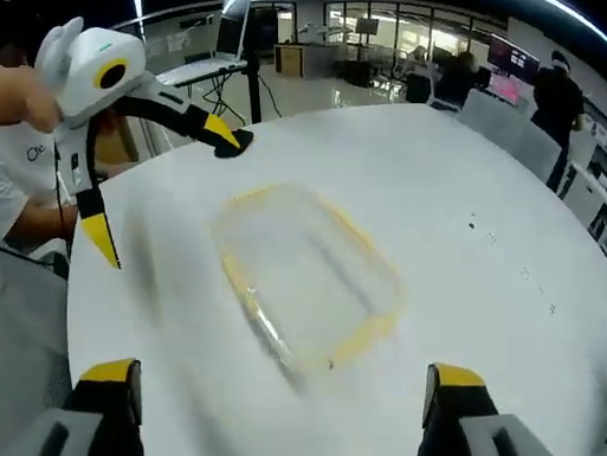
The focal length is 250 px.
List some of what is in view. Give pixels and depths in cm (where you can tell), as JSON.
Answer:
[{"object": "white shirt", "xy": [13, 173]}, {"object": "container", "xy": [309, 275], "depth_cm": 27.2}]

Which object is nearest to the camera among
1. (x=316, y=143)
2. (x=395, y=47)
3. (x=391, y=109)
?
(x=316, y=143)

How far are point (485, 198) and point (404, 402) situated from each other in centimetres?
42.5

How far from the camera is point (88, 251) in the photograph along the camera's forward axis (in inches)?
10.93

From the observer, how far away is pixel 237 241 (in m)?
0.304

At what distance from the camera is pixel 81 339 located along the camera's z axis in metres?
0.183

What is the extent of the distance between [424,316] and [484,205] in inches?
11.99

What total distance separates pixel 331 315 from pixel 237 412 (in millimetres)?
131

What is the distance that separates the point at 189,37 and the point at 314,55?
2861 millimetres

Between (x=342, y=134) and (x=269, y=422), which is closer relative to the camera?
(x=269, y=422)

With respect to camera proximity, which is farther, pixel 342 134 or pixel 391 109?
pixel 391 109

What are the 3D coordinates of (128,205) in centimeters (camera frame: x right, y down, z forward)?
(-30.1, -4.4, 35.4)

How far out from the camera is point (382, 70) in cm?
426.8

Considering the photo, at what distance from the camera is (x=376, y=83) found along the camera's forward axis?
4.276m

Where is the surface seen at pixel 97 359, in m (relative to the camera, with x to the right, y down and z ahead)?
(-0.220, 0.141, 0.172)

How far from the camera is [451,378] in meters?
0.076

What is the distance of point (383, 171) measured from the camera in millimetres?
435

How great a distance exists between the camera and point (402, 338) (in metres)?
0.221
